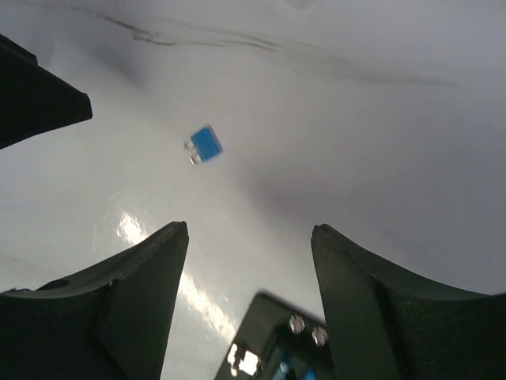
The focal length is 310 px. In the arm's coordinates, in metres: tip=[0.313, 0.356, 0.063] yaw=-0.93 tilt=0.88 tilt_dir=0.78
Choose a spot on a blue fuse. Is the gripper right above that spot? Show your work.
Blue fuse: pixel (202, 146)
Where the gripper would land: (258, 220)
Offset right in the image ≈ -0.036 m
Offset up in the image ≈ 0.047 m
Image right, in the arm's axes = (cos(yaw), sin(yaw)) = (cos(-0.93), sin(-0.93)) = (0.598, -0.802)
Image up, in the arm's axes = (-sin(yaw), cos(yaw)) = (0.802, 0.598)
Move = offset right × image right + offset up × image up = -0.036 × (0.598, -0.802) + 0.047 × (0.802, 0.598) = (0.016, 0.057) m
Target = tip + move = (0.313, 0.356) + (0.016, 0.057) = (0.329, 0.413) m
Distance to move = √(0.016² + 0.057²) = 0.059 m
Lined up (within 0.02 m)? 0.059 ≥ 0.02, so no
